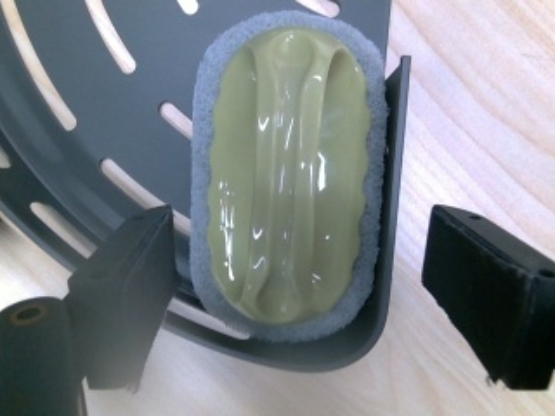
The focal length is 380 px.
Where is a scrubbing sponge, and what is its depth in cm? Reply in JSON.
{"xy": [304, 330], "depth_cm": 16.0}
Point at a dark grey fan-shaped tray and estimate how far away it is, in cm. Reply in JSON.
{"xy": [54, 177], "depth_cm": 18.7}
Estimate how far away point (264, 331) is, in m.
0.16
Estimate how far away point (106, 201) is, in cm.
18.7
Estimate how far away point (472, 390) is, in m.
0.19
